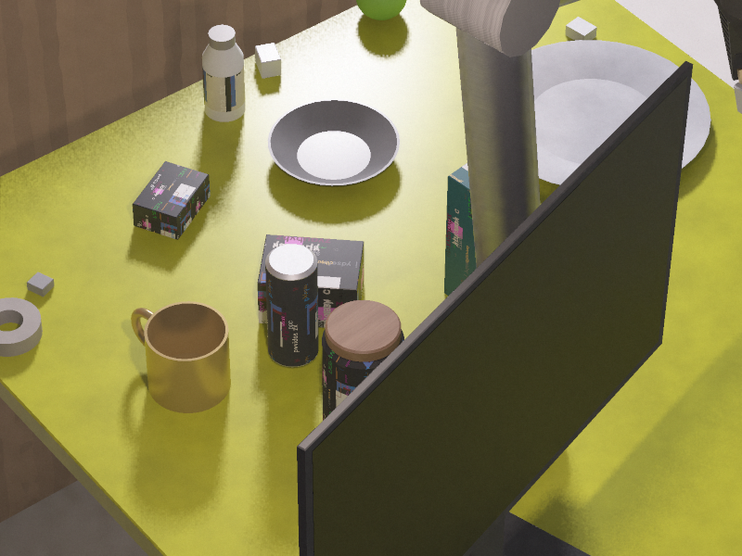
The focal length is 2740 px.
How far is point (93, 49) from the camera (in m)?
3.501
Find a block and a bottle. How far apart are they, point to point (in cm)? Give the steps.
Block: pixel (268, 60), depth ≈ 317.5 cm
Bottle: pixel (223, 76), depth ≈ 308.8 cm
Difference in the image plane ≈ 5.3 cm
Depth difference = 317.5 − 308.8 = 8.7 cm
Straight-line distance = √(difference in the image plane² + depth difference²) = √(5.3² + 8.7²) = 10.2 cm
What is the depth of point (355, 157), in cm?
308.6
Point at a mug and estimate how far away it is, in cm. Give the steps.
Location: (185, 355)
Edges: (176, 302), (192, 412)
Size in pixels = √((192 − 176)² + (412 − 302)²) = 111 px
Actual size ≈ 11.4 cm
Depth = focal length × actual size ÷ size in pixels = 2740 × 11.4 ÷ 111 = 281.4 cm
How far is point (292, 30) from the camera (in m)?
3.727
